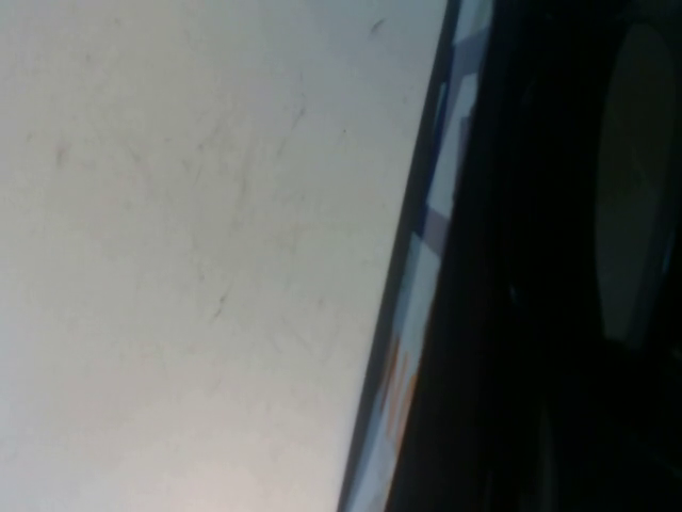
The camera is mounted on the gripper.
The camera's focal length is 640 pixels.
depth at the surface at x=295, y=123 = 15 cm
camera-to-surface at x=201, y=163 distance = 15 cm
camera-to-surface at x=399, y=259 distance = 16 cm
